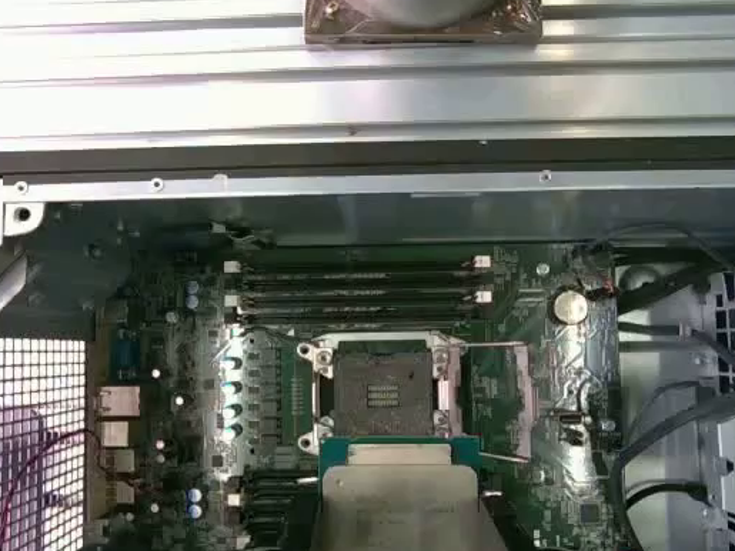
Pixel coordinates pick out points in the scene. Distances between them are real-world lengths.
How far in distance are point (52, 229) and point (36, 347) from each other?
0.219 ft

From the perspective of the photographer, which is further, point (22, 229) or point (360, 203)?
point (360, 203)

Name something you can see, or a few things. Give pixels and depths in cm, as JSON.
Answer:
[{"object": "cpu", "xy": [403, 534], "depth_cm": 15.0}]

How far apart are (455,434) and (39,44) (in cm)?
38.3

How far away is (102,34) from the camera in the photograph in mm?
397

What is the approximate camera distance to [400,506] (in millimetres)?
151

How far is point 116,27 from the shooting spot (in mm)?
398

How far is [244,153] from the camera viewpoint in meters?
0.203

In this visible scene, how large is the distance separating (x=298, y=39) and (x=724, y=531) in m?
0.417

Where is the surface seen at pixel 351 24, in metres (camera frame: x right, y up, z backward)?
(-0.010, 0.167, -0.384)

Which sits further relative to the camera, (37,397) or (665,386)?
(665,386)

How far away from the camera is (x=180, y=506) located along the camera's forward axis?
33.1cm

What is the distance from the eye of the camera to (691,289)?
36.0 centimetres

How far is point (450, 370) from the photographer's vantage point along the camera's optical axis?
0.330m

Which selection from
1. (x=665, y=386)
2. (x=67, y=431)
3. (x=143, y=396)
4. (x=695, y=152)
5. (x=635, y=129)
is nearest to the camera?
(x=695, y=152)

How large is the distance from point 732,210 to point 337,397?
23.2 cm

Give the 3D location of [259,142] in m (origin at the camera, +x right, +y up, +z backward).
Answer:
(-0.074, 0.090, -0.389)

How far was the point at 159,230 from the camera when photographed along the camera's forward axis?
298 millimetres
